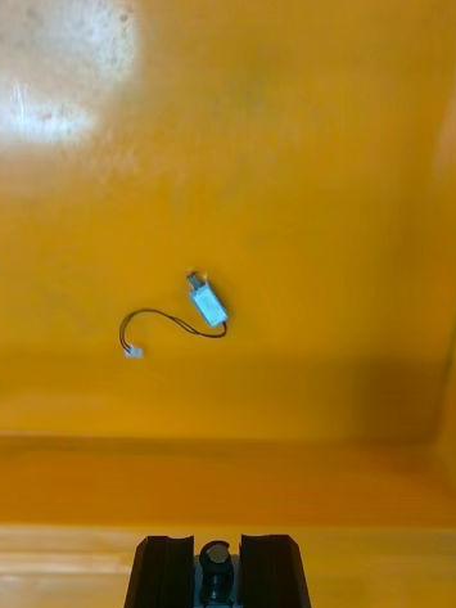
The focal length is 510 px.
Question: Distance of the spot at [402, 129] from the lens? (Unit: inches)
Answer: Somewhere near 9.6 inches.

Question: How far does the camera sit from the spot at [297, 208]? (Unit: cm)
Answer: 25.1 centimetres from the camera.

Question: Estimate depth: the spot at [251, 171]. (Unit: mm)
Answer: That's 245 millimetres.

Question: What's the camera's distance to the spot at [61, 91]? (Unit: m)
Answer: It's roughly 0.230 metres from the lens.

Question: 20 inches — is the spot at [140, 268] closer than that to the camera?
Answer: yes

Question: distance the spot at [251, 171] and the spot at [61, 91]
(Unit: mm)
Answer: approx 94 millimetres

